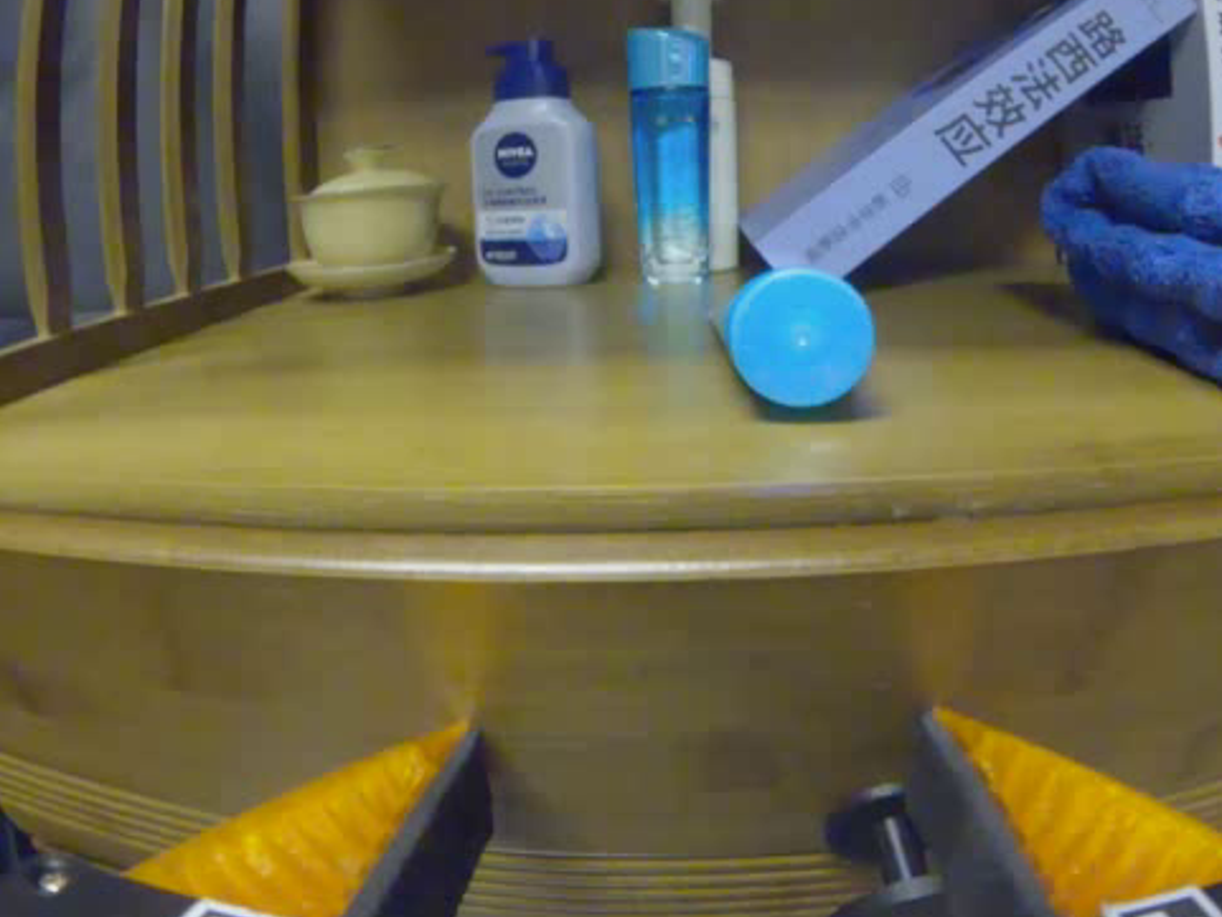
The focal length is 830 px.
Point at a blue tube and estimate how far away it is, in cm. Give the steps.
Location: (796, 339)
Edges: (725, 340), (875, 340)
Apparent size = 875 − 725 = 150 px
Physical size ≈ 3.2 cm
Distance from the camera = focal length × physical size / apparent size = 830 × 3.2 / 150 = 17.7 cm
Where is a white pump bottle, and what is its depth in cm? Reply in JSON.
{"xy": [537, 184], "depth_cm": 37.8}
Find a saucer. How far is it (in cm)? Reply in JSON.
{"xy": [374, 280], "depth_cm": 38.0}
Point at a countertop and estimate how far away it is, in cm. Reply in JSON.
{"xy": [489, 425], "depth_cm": 17.8}
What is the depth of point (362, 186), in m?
0.362
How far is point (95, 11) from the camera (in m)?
0.237
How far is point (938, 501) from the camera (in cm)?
14.1
